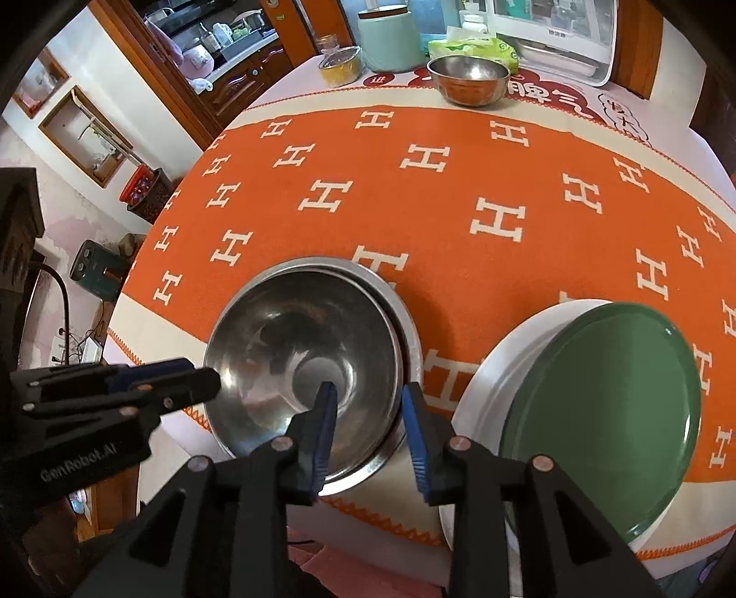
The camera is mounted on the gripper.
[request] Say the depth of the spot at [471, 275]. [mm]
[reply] 208 millimeters, roughly.
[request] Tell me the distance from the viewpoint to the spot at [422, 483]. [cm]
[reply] Roughly 7.0 centimeters.
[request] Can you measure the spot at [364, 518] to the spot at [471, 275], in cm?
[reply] They're about 20.0 centimeters apart.
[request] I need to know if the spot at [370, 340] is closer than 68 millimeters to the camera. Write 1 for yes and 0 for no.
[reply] 0
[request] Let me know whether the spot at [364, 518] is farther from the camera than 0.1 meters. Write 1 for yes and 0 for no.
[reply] 1
